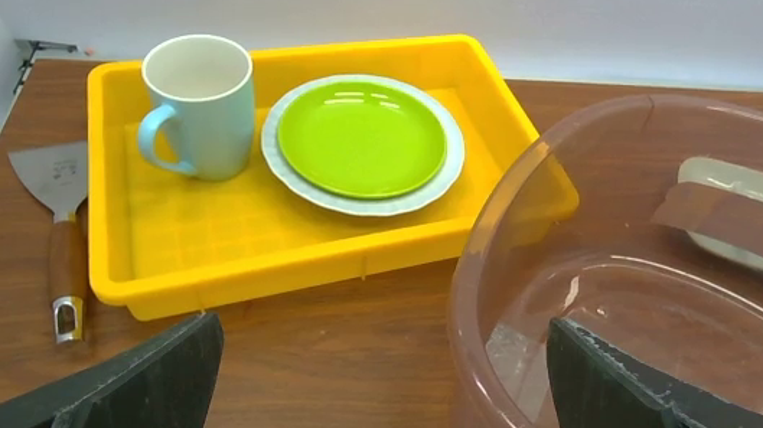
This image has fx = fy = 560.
Would rotating the camera to the left push the pale mug further from the centre of view?
[1] no
[2] yes
1
Should the gripper head left in the camera's view if it wants to get sideways closer to the pale mug?
[1] yes
[2] no
1
If the photo were rotated 180 degrees, which side would the yellow tray seen at x=181, y=242 end up on, left or right?
[1] right
[2] left
1
In standard image coordinates, is the x value of the yellow tray seen at x=181, y=242 less than half the image width?
[1] no
[2] yes
2
